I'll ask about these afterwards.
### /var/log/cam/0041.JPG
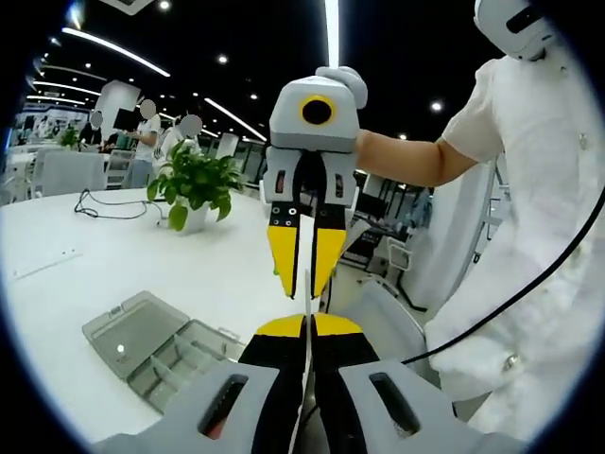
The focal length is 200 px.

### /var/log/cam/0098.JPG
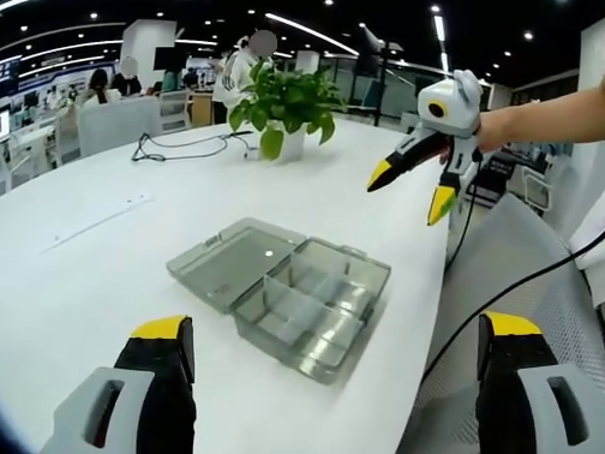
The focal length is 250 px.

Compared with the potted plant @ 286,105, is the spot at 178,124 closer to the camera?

no

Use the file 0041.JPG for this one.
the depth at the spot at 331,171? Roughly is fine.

Estimated at 163 mm.

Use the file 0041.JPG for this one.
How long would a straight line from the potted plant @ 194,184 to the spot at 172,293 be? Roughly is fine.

Close to 371 mm.

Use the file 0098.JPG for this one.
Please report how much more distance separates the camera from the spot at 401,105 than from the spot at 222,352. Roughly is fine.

4284 mm more distance.

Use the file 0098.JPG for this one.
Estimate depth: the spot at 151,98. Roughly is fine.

Roughly 946 mm from the viewpoint.

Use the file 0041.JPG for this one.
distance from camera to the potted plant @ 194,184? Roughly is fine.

It's roughly 559 mm from the lens.

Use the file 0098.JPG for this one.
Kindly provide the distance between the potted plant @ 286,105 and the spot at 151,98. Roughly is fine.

Somewhere around 808 mm.

